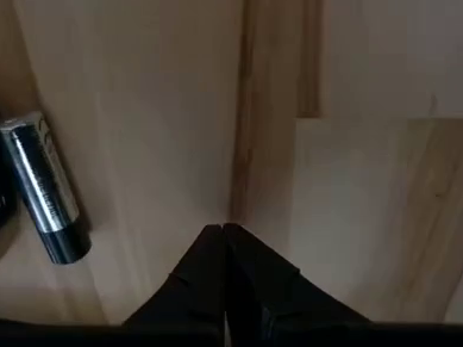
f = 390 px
What's the real length of the silver-and-black battery, longest dimension?
I'd guess 4.6 centimetres.
Quick check: width of the silver-and-black battery?
Best guess: 1.3 centimetres.
Estimate the camera's range to the silver-and-black battery.
About 10.1 centimetres from the camera.
